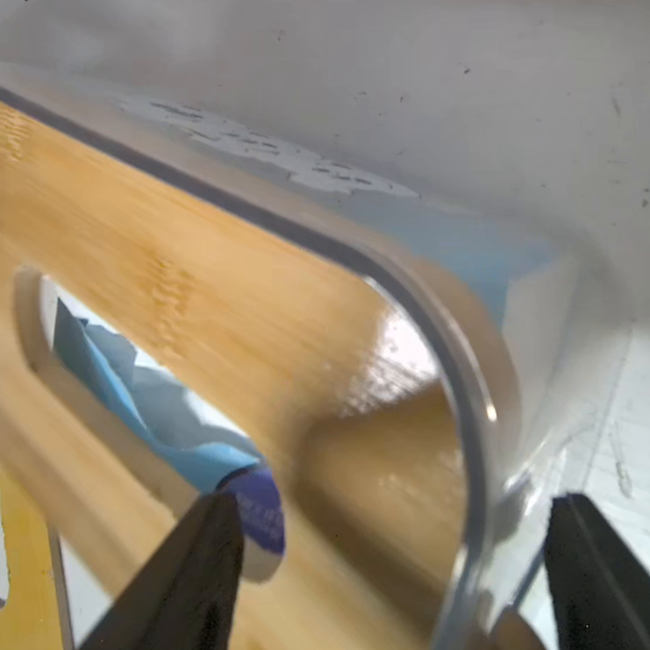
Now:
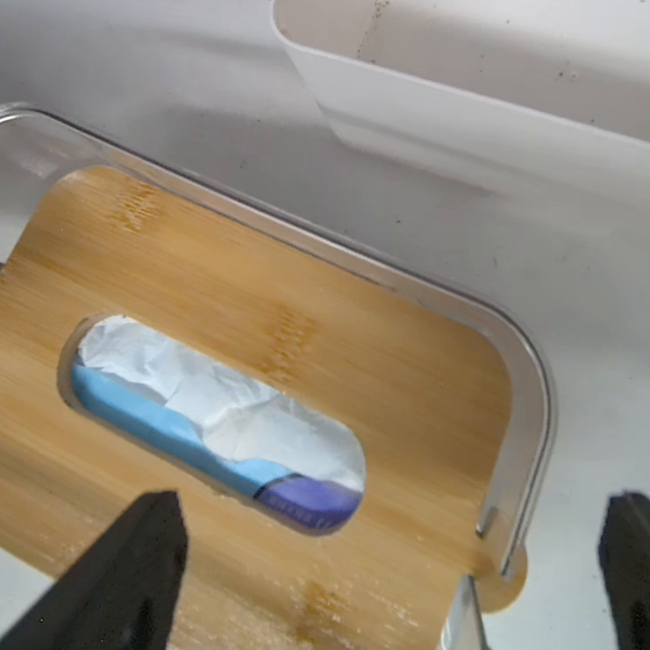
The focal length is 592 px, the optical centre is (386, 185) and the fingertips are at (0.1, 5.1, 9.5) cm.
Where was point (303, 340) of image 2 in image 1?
[180, 302]
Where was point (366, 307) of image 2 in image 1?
[234, 247]
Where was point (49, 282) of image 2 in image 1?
out of view
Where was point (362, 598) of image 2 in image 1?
out of view
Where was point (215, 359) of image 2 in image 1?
[113, 326]
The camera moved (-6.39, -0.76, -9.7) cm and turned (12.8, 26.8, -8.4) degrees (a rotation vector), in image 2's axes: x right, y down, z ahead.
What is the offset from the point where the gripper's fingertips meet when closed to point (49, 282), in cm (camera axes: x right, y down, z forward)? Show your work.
In image 1: out of view, so can't triangulate
Estimated depth ≈ 19.7 cm
Right of the camera ≈ -11.3 cm
Down from the camera ≈ 3.0 cm
From the fingertips = (right, down, depth) − fingertips = (-11.3, 3.0, 19.7) − (0.1, 5.1, 9.5) = (-11.4, -2.1, 10.2) cm
Between the fingers? no
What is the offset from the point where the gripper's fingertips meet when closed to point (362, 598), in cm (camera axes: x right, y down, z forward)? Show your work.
In image 1: out of view, so can't triangulate
Estimated depth ≈ 16.4 cm
Right of the camera ≈ -0.7 cm
Down from the camera ≈ 10.7 cm
From the fingertips = (right, down, depth) − fingertips = (-0.7, 10.7, 16.4) − (0.1, 5.1, 9.5) = (-0.8, 5.6, 6.9) cm
Between the fingers? no
